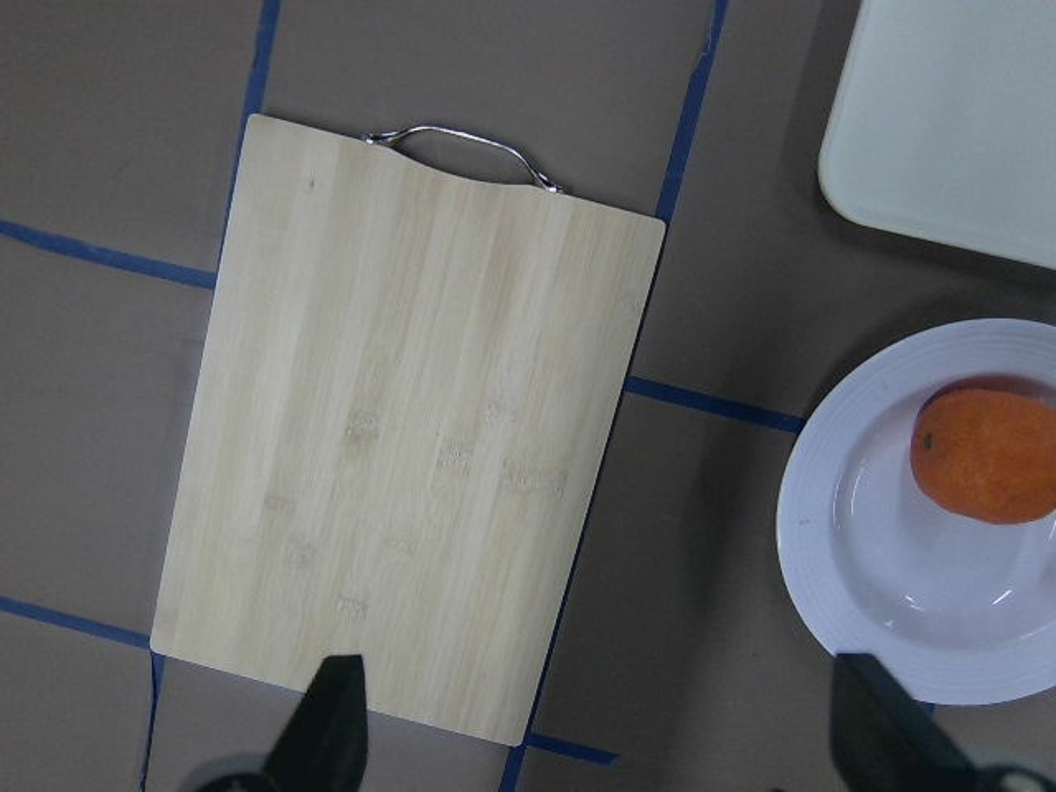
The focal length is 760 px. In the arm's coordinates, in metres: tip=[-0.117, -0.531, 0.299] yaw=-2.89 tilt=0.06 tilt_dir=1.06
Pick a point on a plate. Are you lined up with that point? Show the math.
Plate: at (941, 593)
Spot straight below the gripper: (575, 421)
Gap right in the picture ≈ 0.217 m
Gap up in the picture ≈ -0.104 m
Picture right, in the arm's axes = (cos(yaw), sin(yaw)) = (cos(-2.89), sin(-2.89)) = (-0.969, -0.249)
Picture up, in the arm's axes = (-sin(yaw), cos(yaw)) = (0.249, -0.969)
Move = gap right × picture right + gap up × picture up = 0.217 × (-0.969, -0.249) + (-0.104) × (0.249, -0.969) = (-0.236, 0.047) m
New position = tip + move = (-0.117, -0.531) + (-0.236, 0.047) = (-0.353, -0.484) m
Distance to move = √((-0.236)² + 0.047²) = 0.241 m
Lined up (within 0.02 m)? 0.241 ≥ 0.02, so no
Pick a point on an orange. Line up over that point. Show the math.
Orange: at (984, 444)
Spot straight below the gripper: (575, 421)
Gap right in the picture ≈ 0.204 m
Gap up in the picture ≈ -0.002 m
Picture right, in the arm's axes = (cos(yaw), sin(yaw)) = (cos(-2.89), sin(-2.89)) = (-0.969, -0.249)
Picture up, in the arm's axes = (-sin(yaw), cos(yaw)) = (0.249, -0.969)
Move = gap right × picture right + gap up × picture up = 0.204 × (-0.969, -0.249) + (-0.002) × (0.249, -0.969) = (-0.198, -0.049) m
New position = tip + move = (-0.117, -0.531) + (-0.198, -0.049) = (-0.315, -0.580) m
Distance to move = √((-0.198)² + (-0.049)²) = 0.204 m
Already lined up (within 0.02 m)? 0.204 ≥ 0.02, so no
